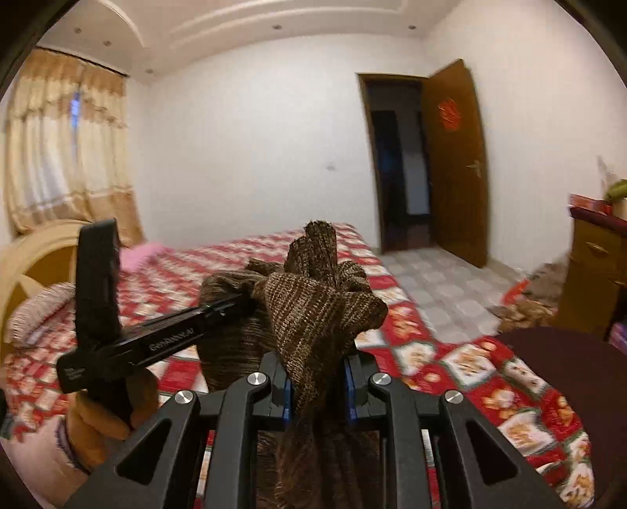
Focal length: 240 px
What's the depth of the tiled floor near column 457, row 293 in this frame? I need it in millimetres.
It's about 1633 mm away.

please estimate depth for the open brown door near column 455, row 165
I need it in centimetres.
Maybe 196.7 cm.

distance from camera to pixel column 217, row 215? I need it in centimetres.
It's about 224.3 cm away.

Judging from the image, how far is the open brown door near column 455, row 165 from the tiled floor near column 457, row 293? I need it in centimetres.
roughly 132.1 cm

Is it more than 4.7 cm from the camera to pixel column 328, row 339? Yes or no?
yes

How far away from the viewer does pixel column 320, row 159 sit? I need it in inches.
About 87.8 in from the camera.

